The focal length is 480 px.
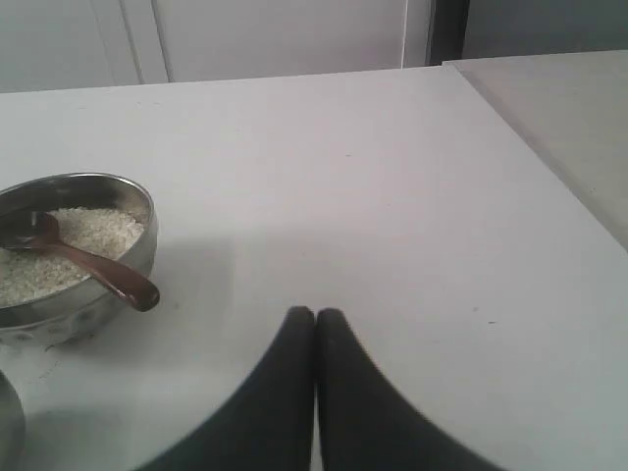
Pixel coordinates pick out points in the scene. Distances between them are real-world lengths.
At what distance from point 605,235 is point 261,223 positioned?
0.296 m

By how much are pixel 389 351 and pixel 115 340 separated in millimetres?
186

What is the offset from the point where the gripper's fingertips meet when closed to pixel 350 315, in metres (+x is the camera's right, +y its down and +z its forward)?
(0.028, 0.040, 0.225)

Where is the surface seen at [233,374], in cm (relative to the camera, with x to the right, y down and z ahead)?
(-5.0, 10.1, 30.7)

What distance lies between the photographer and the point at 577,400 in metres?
0.289

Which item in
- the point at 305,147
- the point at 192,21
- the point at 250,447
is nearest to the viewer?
the point at 250,447

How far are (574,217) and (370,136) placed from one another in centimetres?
23.3

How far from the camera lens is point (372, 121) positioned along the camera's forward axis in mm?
604

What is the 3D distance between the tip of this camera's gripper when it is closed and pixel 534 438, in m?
0.216

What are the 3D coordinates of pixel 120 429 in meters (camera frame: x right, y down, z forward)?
(-0.110, 0.123, 0.279)

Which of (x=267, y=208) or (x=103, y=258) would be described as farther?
(x=267, y=208)

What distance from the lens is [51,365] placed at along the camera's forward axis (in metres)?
0.318

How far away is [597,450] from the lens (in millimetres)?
265

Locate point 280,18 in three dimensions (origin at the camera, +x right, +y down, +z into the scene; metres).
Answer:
(-0.062, -0.376, 0.932)

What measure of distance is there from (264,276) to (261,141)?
0.231 meters

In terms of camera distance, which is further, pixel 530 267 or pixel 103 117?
pixel 103 117

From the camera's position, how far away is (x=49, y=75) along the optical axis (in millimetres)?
954

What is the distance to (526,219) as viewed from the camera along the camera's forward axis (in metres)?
0.434

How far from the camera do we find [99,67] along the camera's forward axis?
954 millimetres

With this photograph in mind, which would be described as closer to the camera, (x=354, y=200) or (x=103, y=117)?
(x=354, y=200)

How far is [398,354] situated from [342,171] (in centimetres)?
23.6

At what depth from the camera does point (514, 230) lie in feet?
1.382

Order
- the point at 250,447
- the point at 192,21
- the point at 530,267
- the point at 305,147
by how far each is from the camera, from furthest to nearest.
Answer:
the point at 192,21
the point at 305,147
the point at 530,267
the point at 250,447

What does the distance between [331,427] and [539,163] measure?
1.648 ft

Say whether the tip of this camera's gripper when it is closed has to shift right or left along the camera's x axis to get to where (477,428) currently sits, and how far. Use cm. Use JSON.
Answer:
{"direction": "right", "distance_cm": 9.4}

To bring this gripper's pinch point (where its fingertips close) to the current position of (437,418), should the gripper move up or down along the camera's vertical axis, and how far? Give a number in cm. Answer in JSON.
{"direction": "down", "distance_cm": 8.6}

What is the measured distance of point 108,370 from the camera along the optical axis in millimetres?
312
